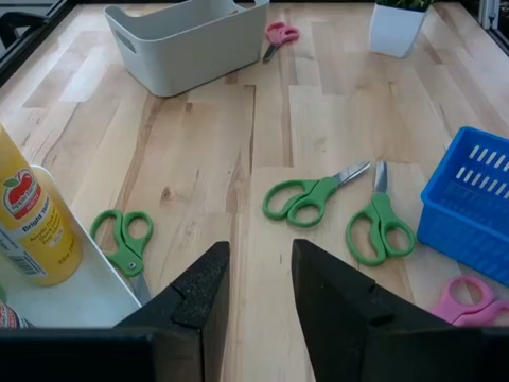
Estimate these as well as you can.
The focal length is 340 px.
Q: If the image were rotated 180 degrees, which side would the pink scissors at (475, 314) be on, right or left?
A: left
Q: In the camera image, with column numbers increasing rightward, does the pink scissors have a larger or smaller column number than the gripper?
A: larger
